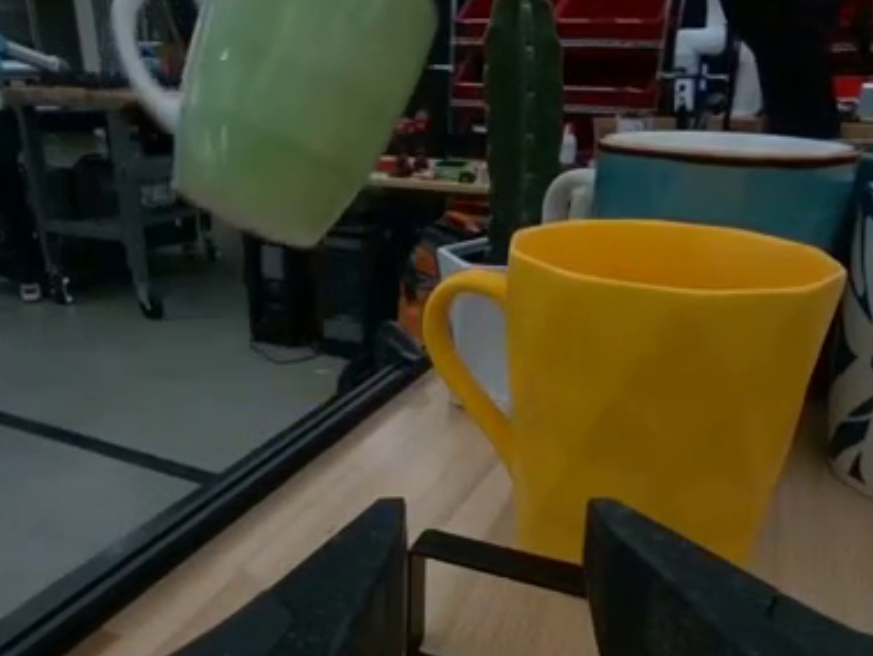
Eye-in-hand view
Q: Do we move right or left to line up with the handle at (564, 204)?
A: right
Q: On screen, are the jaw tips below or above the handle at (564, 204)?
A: below
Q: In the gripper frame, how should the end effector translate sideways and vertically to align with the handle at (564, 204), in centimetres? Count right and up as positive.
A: 4.4, 2.8
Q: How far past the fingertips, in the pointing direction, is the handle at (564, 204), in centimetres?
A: 24.1
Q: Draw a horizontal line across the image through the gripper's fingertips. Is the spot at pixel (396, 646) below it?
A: yes
